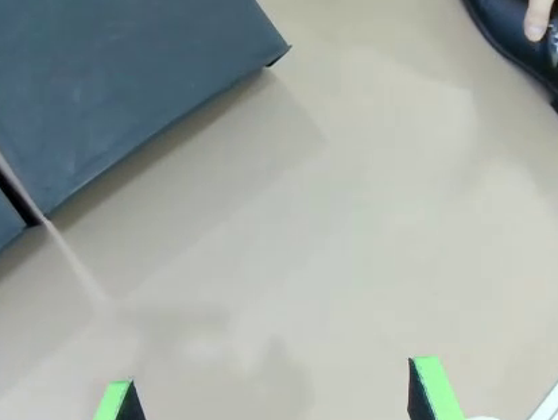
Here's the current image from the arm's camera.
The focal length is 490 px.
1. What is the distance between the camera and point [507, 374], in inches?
approx. 15.2 inches
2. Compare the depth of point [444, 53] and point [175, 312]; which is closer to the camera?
point [175, 312]
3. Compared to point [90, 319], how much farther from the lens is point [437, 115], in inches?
approx. 3.5 inches
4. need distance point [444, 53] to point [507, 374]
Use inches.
approx. 12.2 inches
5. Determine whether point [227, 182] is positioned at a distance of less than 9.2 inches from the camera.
no
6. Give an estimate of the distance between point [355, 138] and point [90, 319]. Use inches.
approx. 10.3 inches
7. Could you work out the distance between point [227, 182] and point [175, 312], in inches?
approx. 4.3 inches
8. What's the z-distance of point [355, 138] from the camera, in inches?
approx. 16.3 inches
